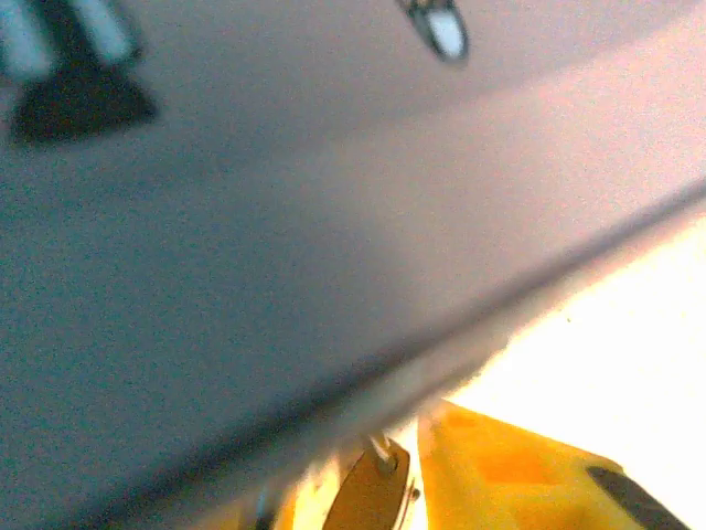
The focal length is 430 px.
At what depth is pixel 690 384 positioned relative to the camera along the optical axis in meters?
0.157

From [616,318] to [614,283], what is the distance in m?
0.013

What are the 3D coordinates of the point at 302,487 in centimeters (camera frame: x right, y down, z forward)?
(-1.2, 5.2, 9.9)

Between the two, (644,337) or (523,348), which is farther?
(644,337)

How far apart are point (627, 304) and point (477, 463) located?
0.118 meters

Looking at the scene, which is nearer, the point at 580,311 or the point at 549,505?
the point at 549,505

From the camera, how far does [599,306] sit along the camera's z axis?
14.8 cm

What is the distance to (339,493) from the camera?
102 mm

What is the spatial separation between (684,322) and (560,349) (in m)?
0.065

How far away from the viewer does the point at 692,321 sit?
6.49 inches

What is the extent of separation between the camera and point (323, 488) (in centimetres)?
10.2

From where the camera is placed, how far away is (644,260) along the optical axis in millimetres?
161

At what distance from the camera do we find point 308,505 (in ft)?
0.333

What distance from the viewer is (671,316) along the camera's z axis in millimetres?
161

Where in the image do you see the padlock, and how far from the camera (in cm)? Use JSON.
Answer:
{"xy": [373, 499], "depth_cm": 9.3}

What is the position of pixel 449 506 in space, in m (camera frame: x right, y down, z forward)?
(0.014, 0.035, 0.061)

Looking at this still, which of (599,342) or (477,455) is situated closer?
(477,455)
